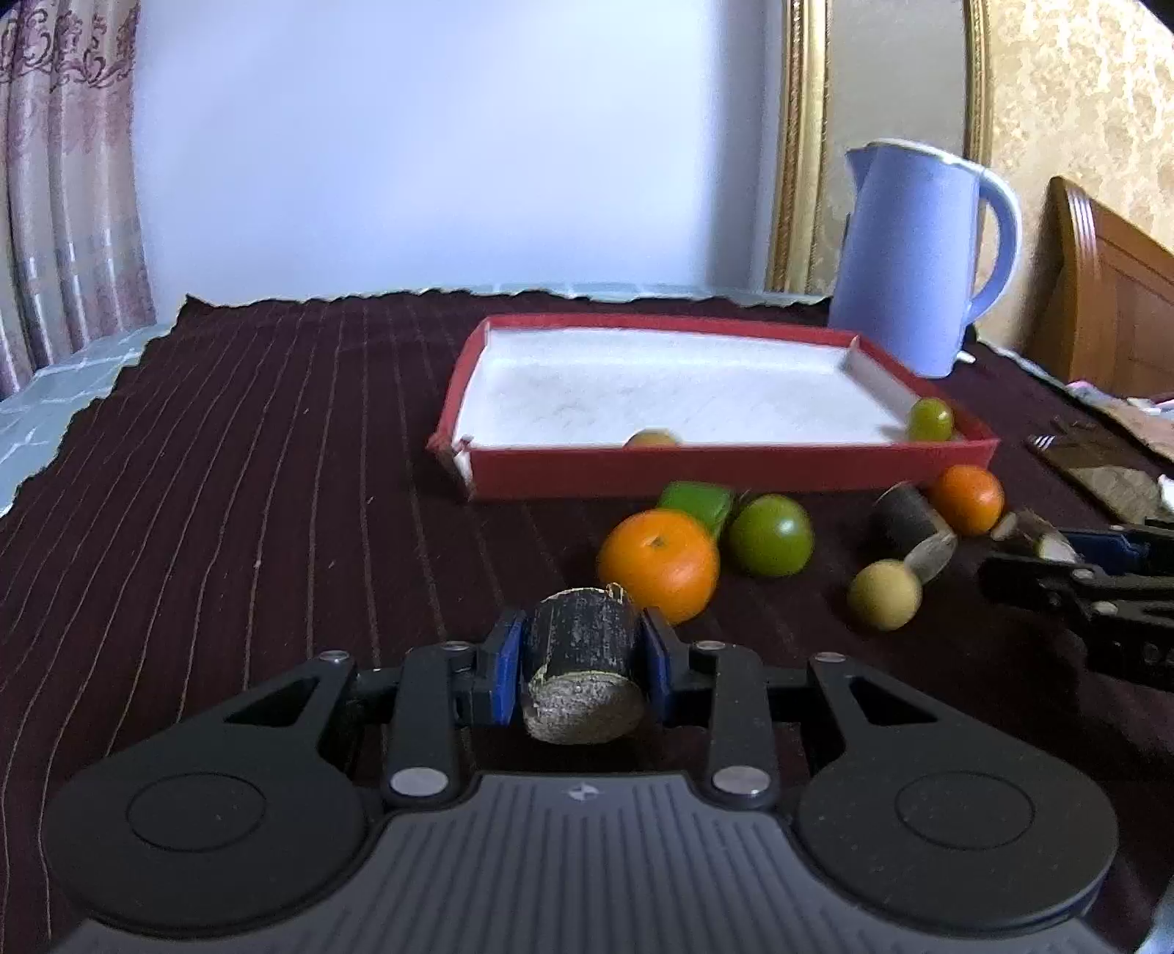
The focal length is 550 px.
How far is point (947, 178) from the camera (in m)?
0.373
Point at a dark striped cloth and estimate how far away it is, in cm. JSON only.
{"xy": [250, 511], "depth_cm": 23.8}
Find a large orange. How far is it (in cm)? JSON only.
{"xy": [658, 555], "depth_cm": 18.4}
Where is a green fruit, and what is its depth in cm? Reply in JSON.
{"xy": [772, 541], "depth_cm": 20.7}
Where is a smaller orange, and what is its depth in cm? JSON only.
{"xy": [968, 494], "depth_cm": 23.6}
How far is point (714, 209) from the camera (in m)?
0.827
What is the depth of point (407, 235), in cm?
84.3
